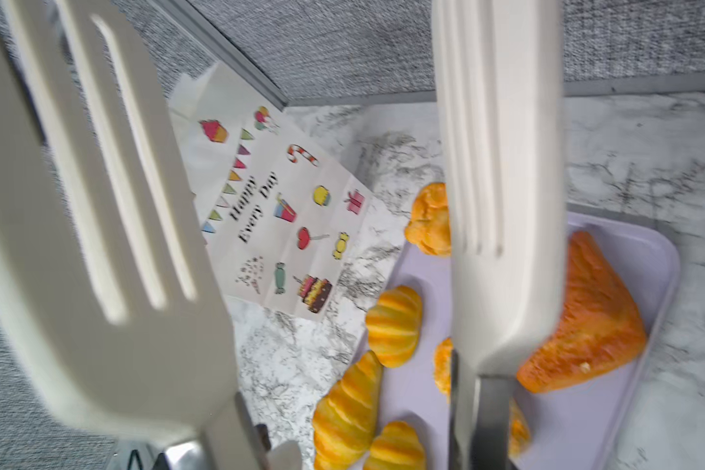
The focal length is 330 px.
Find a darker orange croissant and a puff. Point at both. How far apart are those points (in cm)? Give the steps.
Darker orange croissant: pixel (600, 337), depth: about 27.3 cm
Puff: pixel (346, 410), depth: about 37.3 cm
Offset in the image plane: about 24.2 cm
Depth offset = 37.3 - 27.3 = 10.0 cm
Distance = sqrt(offset in the image plane^2 + depth offset^2) = sqrt(24.2^2 + 10.0^2) = 26.2 cm
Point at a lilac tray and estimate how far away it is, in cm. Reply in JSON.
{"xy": [574, 416], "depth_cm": 28.7}
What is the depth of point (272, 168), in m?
0.40
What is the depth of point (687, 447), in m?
0.25
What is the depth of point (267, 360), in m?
0.55
